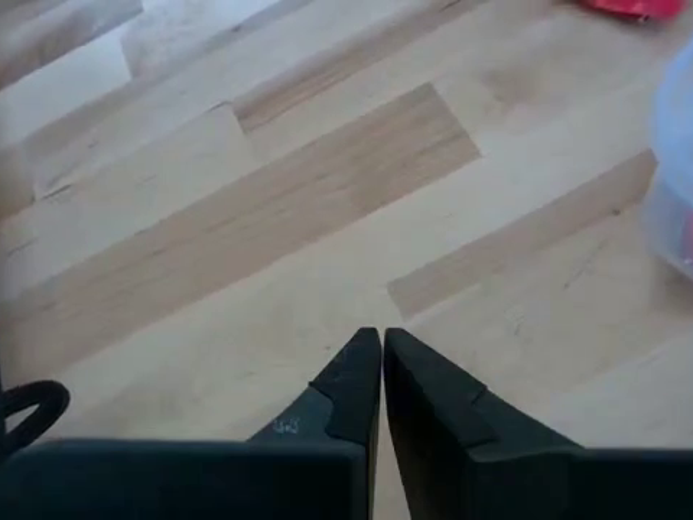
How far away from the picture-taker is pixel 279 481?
0.118 feet

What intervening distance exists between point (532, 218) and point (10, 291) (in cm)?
22.9

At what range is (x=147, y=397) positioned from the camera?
0.178 metres

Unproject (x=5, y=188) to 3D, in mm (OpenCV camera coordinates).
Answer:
(-177, -37, 232)

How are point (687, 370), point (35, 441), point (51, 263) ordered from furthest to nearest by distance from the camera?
point (51, 263), point (35, 441), point (687, 370)

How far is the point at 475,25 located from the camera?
0.695 feet

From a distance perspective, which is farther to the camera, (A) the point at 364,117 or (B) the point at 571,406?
(A) the point at 364,117

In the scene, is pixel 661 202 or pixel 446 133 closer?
pixel 661 202

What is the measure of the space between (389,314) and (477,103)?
9.7 centimetres

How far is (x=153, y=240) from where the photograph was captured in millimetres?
204

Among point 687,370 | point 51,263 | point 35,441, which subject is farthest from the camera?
point 51,263

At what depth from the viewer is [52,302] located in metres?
0.202

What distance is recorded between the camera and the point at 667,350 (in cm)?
15.3

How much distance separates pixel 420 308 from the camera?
0.172 meters

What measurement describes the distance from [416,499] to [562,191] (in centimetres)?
14.0

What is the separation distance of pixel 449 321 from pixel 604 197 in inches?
2.86

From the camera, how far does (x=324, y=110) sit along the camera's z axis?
21.1 centimetres

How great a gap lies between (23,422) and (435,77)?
0.221 meters

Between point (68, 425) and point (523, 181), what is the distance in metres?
0.203

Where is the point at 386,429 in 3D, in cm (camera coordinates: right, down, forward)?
(1.3, 5.8, 15.9)

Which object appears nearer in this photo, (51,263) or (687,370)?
(687,370)

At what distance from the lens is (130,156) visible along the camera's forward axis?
0.732 ft

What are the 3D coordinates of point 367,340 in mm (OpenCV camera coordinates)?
(4, 16, 92)
